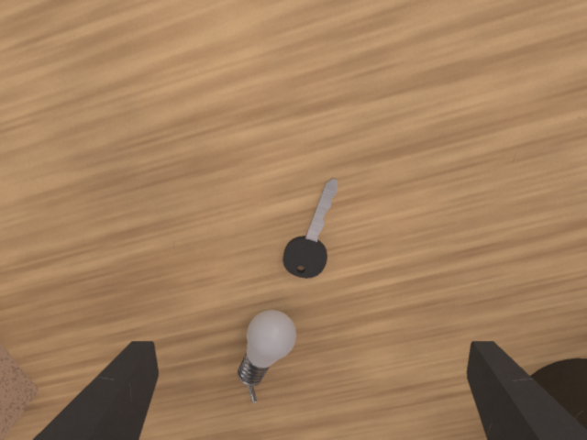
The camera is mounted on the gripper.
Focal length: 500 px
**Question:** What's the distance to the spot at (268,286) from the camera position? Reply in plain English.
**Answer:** From where the picture was taken, the spot at (268,286) is about 249 millimetres away.

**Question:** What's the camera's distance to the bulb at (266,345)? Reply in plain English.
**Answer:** The image puts the bulb at (266,345) at a depth of 235 millimetres.

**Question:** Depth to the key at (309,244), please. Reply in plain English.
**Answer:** The key at (309,244) is at a depth of 235 millimetres.

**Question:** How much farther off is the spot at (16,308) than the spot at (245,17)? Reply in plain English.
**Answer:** From the viewpoint, the spot at (16,308) is farther than the spot at (245,17) by approximately 63 millimetres.

